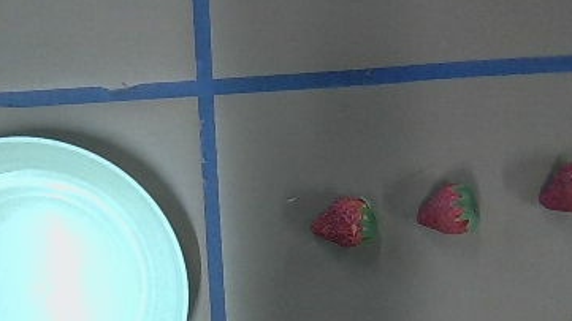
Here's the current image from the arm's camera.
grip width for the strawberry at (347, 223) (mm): 37
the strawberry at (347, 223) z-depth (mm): 442
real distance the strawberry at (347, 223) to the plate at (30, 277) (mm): 203
